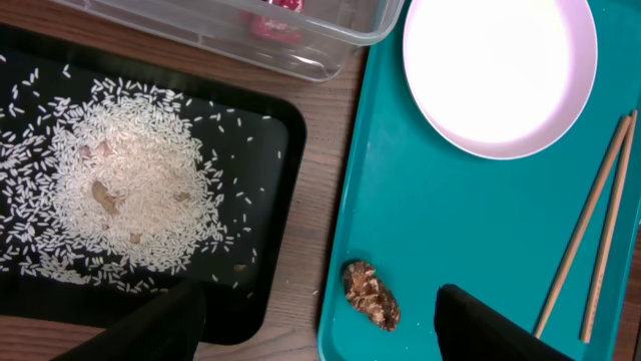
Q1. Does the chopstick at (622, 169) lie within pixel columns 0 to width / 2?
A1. no

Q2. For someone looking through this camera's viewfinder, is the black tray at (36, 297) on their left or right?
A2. left

